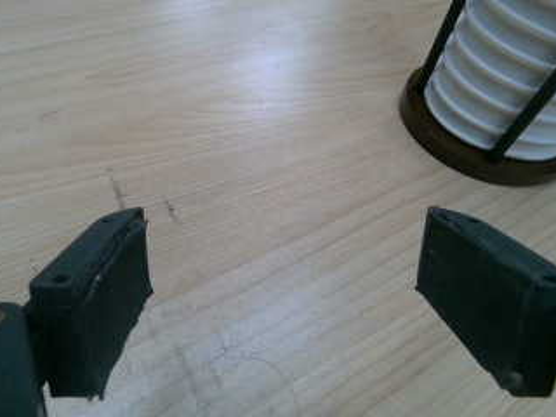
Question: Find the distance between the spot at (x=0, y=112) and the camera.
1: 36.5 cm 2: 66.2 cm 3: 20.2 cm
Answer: 3

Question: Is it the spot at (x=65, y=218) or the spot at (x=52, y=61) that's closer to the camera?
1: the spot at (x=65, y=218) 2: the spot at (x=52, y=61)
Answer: 1

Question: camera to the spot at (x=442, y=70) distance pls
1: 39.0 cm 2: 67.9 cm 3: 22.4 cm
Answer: 3

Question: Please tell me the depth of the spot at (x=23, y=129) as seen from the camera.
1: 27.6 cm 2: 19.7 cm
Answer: 2

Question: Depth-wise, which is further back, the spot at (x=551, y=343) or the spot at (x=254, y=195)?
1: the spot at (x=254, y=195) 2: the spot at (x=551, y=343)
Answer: 1

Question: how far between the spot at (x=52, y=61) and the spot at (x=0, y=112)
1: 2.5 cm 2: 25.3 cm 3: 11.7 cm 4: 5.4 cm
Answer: 4

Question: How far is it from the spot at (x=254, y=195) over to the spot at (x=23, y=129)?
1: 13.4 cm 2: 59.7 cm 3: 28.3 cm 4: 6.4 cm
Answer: 1

